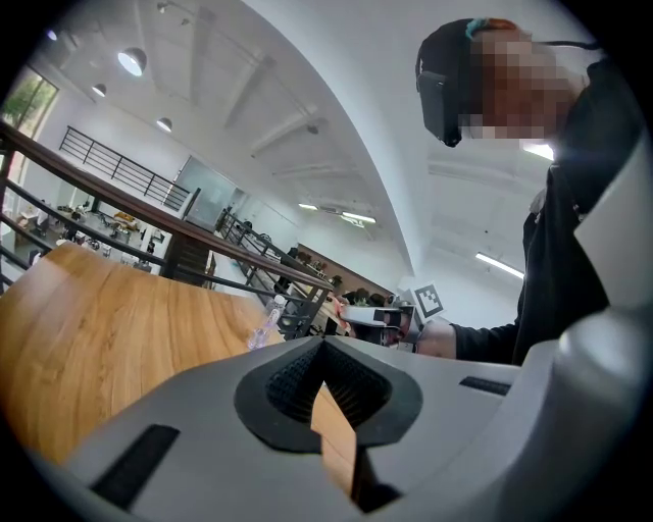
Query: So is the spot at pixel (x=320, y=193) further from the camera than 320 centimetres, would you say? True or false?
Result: true
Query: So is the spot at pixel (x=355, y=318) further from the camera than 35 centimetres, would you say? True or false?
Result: false
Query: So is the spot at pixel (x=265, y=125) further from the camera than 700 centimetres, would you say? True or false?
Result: false
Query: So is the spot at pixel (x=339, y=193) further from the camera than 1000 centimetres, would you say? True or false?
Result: false
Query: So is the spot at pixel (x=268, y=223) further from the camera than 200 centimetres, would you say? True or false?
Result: true
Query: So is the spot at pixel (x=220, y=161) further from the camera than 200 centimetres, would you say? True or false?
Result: true
